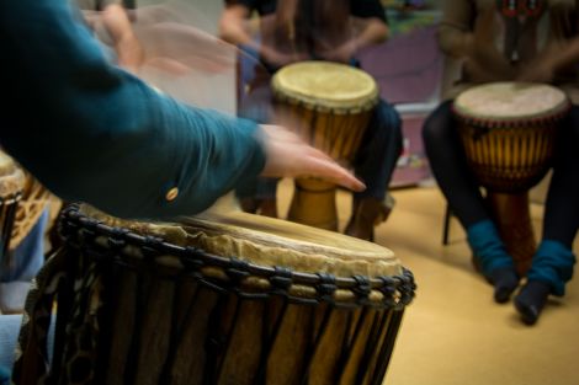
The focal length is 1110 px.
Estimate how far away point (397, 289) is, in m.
1.987
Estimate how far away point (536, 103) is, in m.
3.289
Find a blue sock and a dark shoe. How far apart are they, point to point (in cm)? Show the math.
Blue sock: pixel (488, 247), depth: about 332.9 cm
Dark shoe: pixel (366, 218), depth: about 366.2 cm
Offset in the image plane: about 35.1 cm
Depth offset = 366.2 - 332.9 = 33.3 cm
Straight-line distance = sqrt(offset in the image plane^2 + depth offset^2) = sqrt(35.1^2 + 33.3^2) = 48.4 cm
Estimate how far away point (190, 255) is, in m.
1.882
